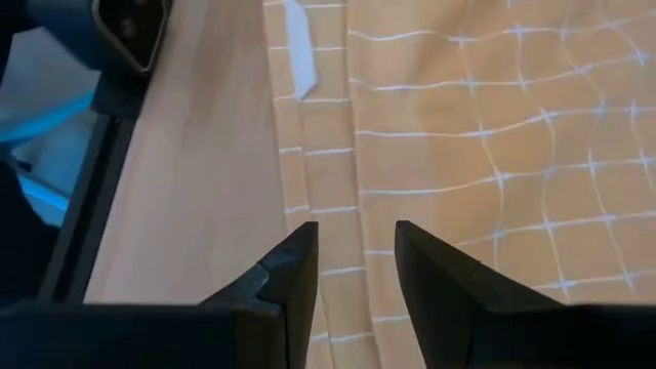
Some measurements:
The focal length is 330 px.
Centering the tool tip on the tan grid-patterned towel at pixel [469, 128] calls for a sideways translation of 0.054 metres to the right.
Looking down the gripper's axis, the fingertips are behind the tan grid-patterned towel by 0.053 metres.
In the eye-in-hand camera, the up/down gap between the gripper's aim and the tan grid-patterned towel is 0.027 metres up.
